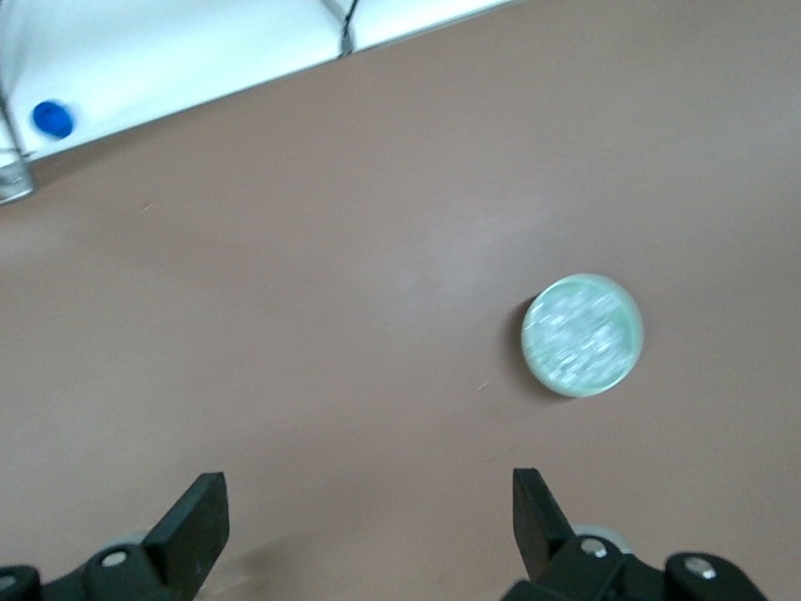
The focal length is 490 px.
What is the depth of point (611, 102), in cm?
63.5
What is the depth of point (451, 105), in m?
0.62
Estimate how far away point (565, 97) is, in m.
0.63
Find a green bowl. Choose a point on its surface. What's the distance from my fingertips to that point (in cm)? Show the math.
Where the fingertips would meet: pixel (371, 478), depth ≈ 16.4 cm
Green bowl: pixel (582, 326), depth ≈ 56.7 cm
Forward = object depth - fingertip depth = 56.7 - 16.4 = 40.3 cm
Right of the fingertips ≈ 22.1 cm
Down from the fingertips ≈ -3.2 cm
Straight-line distance = sqrt(forward^2 + right^2 + down^2) = sqrt(40.3^2 + 22.1^2 + (-3.2)^2) = 46.1 cm
